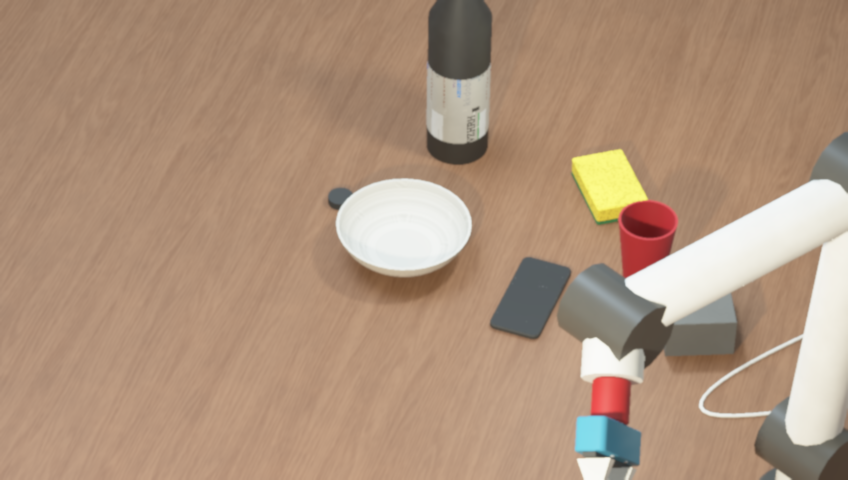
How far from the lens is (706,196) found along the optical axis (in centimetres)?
406.8

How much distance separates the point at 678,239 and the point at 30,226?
2.925 feet

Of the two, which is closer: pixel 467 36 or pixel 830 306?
pixel 830 306

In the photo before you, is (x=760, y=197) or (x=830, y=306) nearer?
(x=830, y=306)

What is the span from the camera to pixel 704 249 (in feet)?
10.75

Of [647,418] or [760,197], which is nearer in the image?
[647,418]

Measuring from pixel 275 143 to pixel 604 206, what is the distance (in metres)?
0.49

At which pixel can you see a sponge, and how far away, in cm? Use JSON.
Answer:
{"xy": [606, 184], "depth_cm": 403.9}

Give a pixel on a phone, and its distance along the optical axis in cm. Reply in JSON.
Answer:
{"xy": [530, 298], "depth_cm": 390.1}

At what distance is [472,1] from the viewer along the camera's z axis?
12.950 ft

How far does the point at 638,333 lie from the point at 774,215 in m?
0.20

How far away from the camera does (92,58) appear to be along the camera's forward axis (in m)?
4.28

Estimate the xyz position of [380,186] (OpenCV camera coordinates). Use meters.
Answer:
(-0.060, -0.074, 4.009)

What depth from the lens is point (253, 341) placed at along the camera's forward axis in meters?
3.85

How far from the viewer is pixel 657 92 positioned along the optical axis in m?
4.23

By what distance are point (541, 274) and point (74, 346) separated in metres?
0.63

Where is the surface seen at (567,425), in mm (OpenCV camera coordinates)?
(184, 238, 3740)

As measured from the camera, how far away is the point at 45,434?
371.8 centimetres

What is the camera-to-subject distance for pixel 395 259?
3960mm
